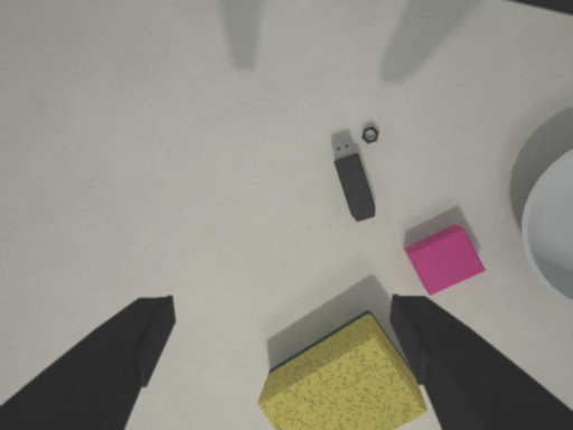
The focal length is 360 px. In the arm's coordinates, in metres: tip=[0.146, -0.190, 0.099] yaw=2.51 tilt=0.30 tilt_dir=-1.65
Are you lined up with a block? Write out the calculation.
Block: pixel (444, 259)
Spot straight below the gripper: (314, 239)
Gap right in the picture ≈ 0.080 m
Gap up in the picture ≈ -0.007 m
Picture right, in the arm's axes = (cos(yaw), sin(yaw)) = (cos(2.51), sin(2.51)) = (-0.807, 0.590)
Picture up, in the arm's axes = (-sin(yaw), cos(yaw)) = (-0.590, -0.807)
Move = gap right · picture right + gap up · picture up = 0.080 · (-0.807, 0.590) + (-0.007) · (-0.590, -0.807) = (-0.060, 0.053) m
Target = tip + move = (0.146, -0.190) + (-0.060, 0.053) = (0.086, -0.137) m
Length of the move = √((-0.060)² + 0.053²) = 0.080 m
Lined up (within 0.02 m)? 0.080 ≥ 0.02, so no
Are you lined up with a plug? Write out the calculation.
Plug: pixel (353, 180)
Spot straight below the gripper: (314, 239)
Gap right in the picture ≈ 0.025 m
Gap up in the picture ≈ 0.039 m
Picture right, in the arm's axes = (cos(yaw), sin(yaw)) = (cos(2.51), sin(2.51)) = (-0.807, 0.590)
Picture up, in the arm's axes = (-sin(yaw), cos(yaw)) = (-0.590, -0.807)
Move = gap right · picture right + gap up · picture up = 0.025 · (-0.807, 0.590) + 0.039 · (-0.590, -0.807) = (-0.043, -0.017) m
Target = tip + move = (0.146, -0.190) + (-0.043, -0.017) = (0.103, -0.207) m
Length of the move = √((-0.043)² + (-0.017)²) = 0.046 m
Lined up (within 0.02 m)? 0.046 ≥ 0.02, so no
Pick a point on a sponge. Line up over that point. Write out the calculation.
Sponge: pixel (344, 383)
Spot straight below the gripper: (314, 239)
Gap right in the picture ≈ 0.021 m
Gap up in the picture ≈ -0.078 m
Picture right, in the arm's axes = (cos(yaw), sin(yaw)) = (cos(2.51), sin(2.51)) = (-0.807, 0.590)
Picture up, in the arm's axes = (-sin(yaw), cos(yaw)) = (-0.590, -0.807)
Move = gap right · picture right + gap up · picture up = 0.021 · (-0.807, 0.590) + (-0.078) · (-0.590, -0.807) = (0.029, 0.075) m
Target = tip + move = (0.146, -0.190) + (0.029, 0.075) = (0.175, -0.115) m
Length of the move = √(0.029² + 0.075²) = 0.080 m
Already lined up (within 0.02 m)? 0.080 ≥ 0.02, so no
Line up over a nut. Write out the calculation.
Nut: pixel (370, 129)
Spot straight below the gripper: (314, 239)
Gap right in the picture ≈ 0.036 m
Gap up in the picture ≈ 0.071 m
Picture right, in the arm's axes = (cos(yaw), sin(yaw)) = (cos(2.51), sin(2.51)) = (-0.807, 0.590)
Picture up, in the arm's axes = (-sin(yaw), cos(yaw)) = (-0.590, -0.807)
Move = gap right · picture right + gap up · picture up = 0.036 · (-0.807, 0.590) + 0.071 · (-0.590, -0.807) = (-0.071, -0.036) m
Target = tip + move = (0.146, -0.190) + (-0.071, -0.036) = (0.075, -0.226) m
Length of the move = √((-0.071)² + (-0.036)²) = 0.080 m
Already lined up (within 0.02 m)? 0.080 ≥ 0.02, so no
